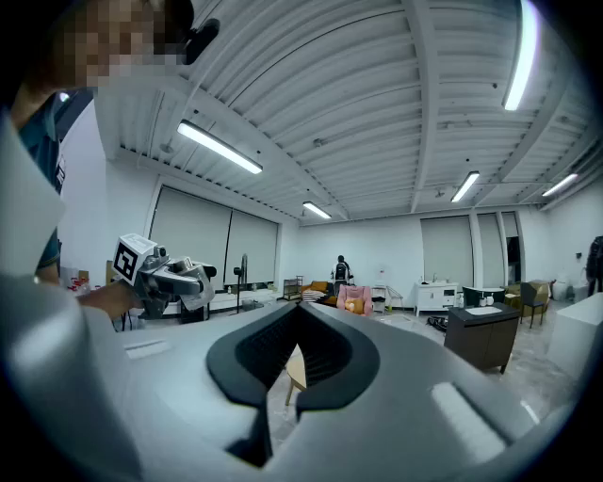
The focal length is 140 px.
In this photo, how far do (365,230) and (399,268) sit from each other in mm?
1566

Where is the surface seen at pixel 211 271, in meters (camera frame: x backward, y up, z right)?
(-0.298, -0.079, -0.210)

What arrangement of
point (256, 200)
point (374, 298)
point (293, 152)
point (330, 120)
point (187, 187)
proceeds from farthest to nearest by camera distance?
point (256, 200)
point (374, 298)
point (187, 187)
point (293, 152)
point (330, 120)

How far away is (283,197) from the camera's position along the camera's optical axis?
3647mm

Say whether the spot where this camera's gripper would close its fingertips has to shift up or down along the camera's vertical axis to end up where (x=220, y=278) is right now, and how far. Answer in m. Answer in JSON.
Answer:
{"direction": "down", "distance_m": 0.965}

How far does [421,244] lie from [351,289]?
2617 millimetres

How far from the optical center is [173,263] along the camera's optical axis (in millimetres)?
238

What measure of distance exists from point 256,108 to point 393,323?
12.499ft

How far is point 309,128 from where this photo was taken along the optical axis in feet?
5.04

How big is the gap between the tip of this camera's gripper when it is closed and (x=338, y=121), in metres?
1.98

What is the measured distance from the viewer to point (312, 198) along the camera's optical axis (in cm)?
356.8

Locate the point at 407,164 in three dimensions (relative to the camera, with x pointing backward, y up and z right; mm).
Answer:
(-1906, 1234, 1776)

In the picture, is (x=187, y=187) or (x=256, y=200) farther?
(x=256, y=200)

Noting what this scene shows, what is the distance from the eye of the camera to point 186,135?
1121 millimetres

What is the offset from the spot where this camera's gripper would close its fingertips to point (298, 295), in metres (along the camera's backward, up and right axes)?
(-4.780, -1.991, -0.100)

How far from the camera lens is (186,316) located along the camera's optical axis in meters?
1.97

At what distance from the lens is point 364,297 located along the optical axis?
8.025 feet

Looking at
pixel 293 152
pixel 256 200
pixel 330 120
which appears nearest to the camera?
pixel 330 120

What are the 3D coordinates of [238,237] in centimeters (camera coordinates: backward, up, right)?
(-378.5, 0.7, -173.4)

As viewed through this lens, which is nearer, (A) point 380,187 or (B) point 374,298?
(A) point 380,187

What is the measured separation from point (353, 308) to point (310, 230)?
353.8 centimetres

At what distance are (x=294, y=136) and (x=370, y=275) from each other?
13.111 ft

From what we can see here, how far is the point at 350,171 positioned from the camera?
2376 mm

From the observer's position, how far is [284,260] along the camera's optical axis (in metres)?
4.96

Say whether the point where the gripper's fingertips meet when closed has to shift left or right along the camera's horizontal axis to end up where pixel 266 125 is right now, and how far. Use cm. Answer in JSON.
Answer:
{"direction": "left", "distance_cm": 43.1}

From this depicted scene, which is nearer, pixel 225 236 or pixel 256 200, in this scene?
pixel 225 236

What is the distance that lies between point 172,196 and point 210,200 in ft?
2.94
